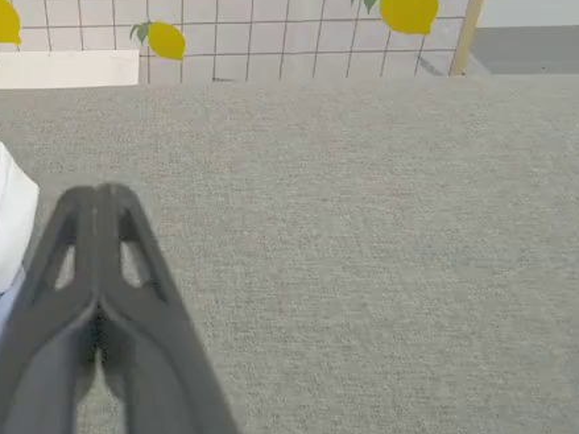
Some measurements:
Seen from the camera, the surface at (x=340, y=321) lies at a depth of 0.285 meters.
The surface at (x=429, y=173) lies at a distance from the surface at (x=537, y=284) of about 0.082 meters.
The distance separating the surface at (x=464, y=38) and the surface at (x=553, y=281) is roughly 0.752 meters.
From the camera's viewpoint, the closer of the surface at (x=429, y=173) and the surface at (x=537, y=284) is the surface at (x=537, y=284).
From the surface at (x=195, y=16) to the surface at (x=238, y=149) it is 0.587 meters.
